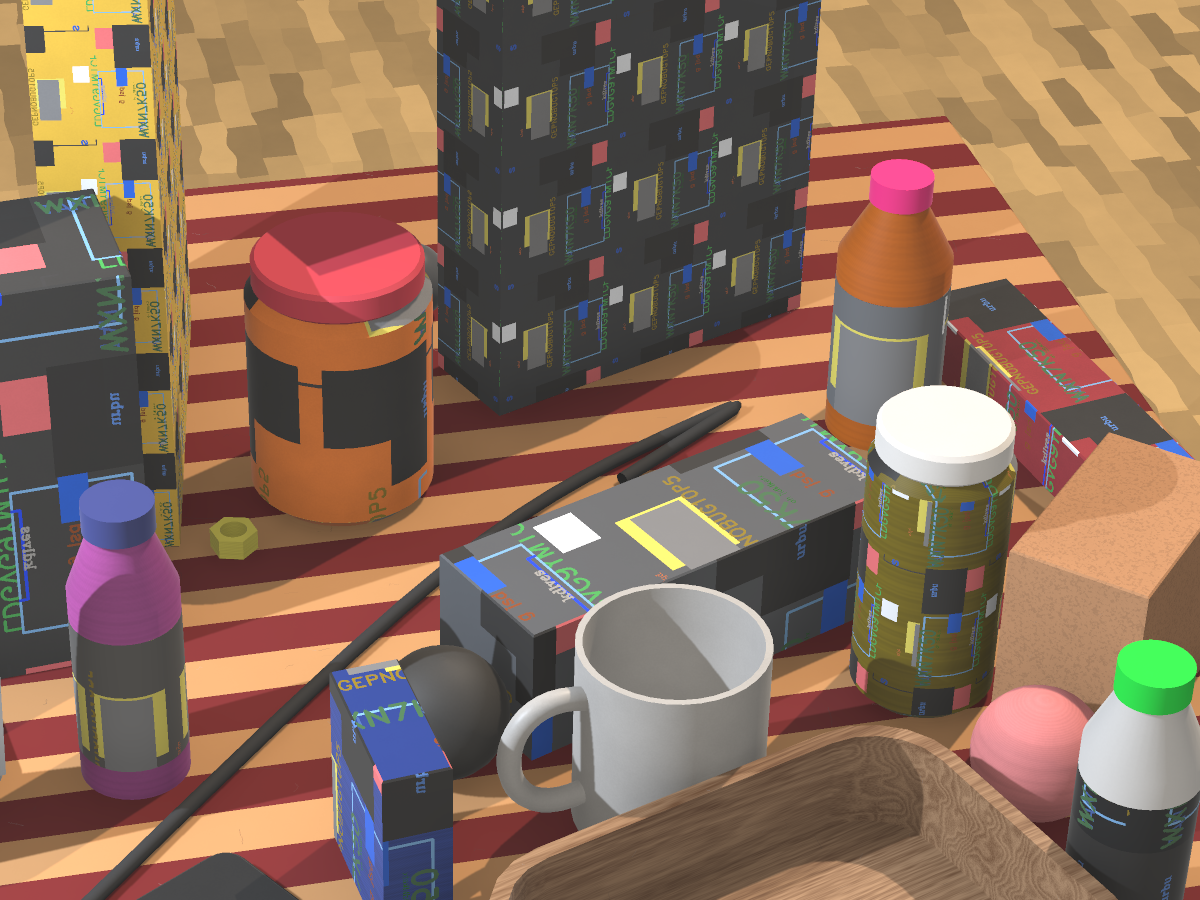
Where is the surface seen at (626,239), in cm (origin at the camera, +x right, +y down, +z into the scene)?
(1.3, -10.3, 156.2)

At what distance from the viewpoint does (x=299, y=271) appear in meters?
1.435

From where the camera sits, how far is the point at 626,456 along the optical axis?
1535mm

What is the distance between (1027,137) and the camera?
3429 millimetres

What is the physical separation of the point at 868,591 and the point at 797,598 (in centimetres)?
5.7

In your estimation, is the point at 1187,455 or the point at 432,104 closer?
the point at 1187,455

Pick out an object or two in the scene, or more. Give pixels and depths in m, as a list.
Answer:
- box (664,528): 1.379 m
- ball (1031,748): 1.291 m

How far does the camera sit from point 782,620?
1.407 meters

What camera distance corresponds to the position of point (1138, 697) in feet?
3.937

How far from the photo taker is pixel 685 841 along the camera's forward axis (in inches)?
49.97

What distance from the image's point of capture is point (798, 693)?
4.572ft

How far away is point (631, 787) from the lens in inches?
50.18

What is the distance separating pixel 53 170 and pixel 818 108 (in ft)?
7.158

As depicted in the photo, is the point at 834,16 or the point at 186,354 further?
the point at 834,16

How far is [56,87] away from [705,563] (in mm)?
340

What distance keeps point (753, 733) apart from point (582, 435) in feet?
1.032

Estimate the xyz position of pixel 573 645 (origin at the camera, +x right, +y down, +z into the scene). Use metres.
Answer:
(-0.011, 0.082, 1.330)
